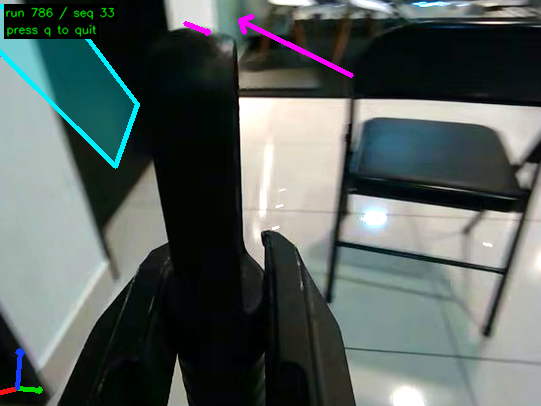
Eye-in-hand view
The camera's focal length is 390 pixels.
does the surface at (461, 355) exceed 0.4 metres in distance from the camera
Yes.

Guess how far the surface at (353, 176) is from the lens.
0.787 metres.

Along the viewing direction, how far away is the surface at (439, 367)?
0.791 metres.

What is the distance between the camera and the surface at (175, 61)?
0.064 metres.

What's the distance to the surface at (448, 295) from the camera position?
0.928 metres.

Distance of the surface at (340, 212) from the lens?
0.860 metres.

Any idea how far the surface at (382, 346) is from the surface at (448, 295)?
0.225 metres.

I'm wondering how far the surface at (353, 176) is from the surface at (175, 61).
0.746 metres.

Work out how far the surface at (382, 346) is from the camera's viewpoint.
0.825 metres.

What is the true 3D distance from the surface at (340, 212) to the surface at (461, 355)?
0.380 metres.

